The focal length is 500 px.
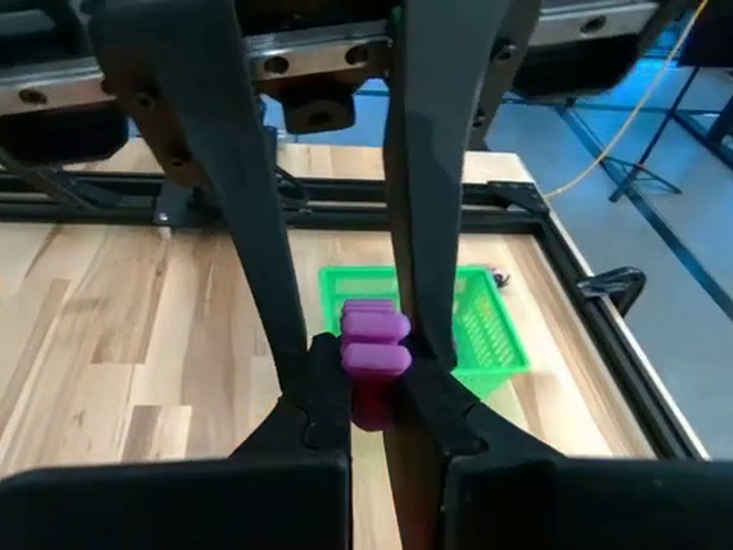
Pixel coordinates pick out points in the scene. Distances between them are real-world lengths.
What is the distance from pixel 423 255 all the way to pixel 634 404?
408 mm

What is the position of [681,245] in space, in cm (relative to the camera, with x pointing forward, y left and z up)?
(214.1, -130.1, 12.4)

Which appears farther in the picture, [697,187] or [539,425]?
[697,187]

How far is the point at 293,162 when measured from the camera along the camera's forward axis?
2.078 ft

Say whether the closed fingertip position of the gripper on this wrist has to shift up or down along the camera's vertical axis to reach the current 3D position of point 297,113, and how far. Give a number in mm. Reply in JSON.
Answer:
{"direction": "up", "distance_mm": 63}

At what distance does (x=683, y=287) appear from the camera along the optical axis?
6.383ft

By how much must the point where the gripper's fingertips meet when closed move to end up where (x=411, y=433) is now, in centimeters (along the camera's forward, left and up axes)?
(-3.7, -0.4, -0.5)

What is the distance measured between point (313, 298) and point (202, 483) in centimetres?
44.3

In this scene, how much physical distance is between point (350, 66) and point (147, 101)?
0.051m

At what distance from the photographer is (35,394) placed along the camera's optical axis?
0.359 metres

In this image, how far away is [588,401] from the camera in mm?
434

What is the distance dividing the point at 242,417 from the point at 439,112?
0.326 m

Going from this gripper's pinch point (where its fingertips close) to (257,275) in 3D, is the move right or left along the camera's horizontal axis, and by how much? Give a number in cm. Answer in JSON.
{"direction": "left", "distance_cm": 2.4}

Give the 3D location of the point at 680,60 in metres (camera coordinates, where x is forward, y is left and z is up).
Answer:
(3.087, -1.872, 1.289)

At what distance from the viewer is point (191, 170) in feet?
0.429

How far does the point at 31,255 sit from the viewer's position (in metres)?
0.461

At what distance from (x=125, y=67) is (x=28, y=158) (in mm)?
62

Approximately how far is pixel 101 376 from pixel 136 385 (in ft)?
0.100

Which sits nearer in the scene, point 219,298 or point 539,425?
point 539,425

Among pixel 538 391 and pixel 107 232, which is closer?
pixel 538 391

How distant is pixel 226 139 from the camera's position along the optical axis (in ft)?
0.332

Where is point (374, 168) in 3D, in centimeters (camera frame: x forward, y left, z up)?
(64.4, -0.9, 13.8)

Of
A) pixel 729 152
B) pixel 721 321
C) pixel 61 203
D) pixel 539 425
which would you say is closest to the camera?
pixel 539 425

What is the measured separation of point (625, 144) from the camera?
2.701 meters

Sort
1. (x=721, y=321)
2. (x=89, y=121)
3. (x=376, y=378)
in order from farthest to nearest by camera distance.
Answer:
(x=721, y=321) > (x=89, y=121) > (x=376, y=378)

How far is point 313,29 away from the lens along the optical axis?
12.1 centimetres

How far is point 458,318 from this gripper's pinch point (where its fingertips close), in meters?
0.374
